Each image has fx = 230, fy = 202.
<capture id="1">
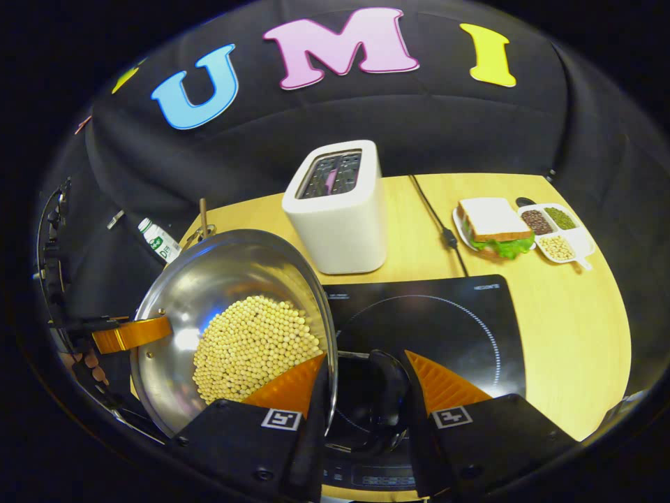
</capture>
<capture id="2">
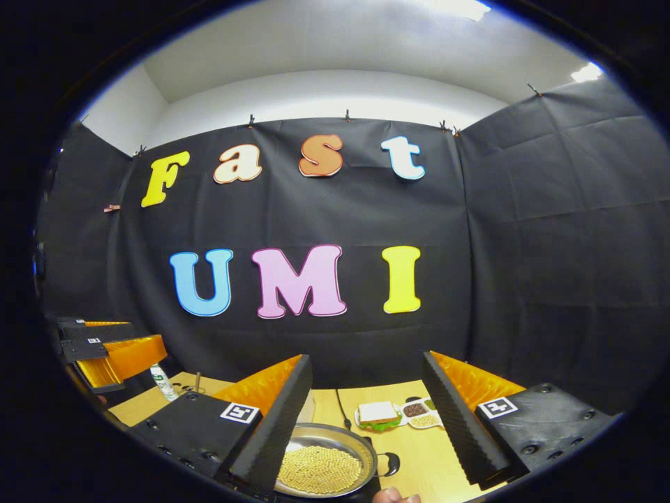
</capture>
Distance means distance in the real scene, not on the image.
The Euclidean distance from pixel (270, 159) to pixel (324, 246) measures 57 cm.
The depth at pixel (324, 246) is 96 cm.
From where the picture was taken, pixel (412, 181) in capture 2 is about 104 cm away.
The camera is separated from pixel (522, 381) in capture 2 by 55 cm.
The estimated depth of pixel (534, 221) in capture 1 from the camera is 31 cm.
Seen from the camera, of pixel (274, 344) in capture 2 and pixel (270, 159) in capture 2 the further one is pixel (270, 159) in capture 2.
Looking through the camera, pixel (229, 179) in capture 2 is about 96 cm away.
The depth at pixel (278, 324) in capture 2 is 89 cm.
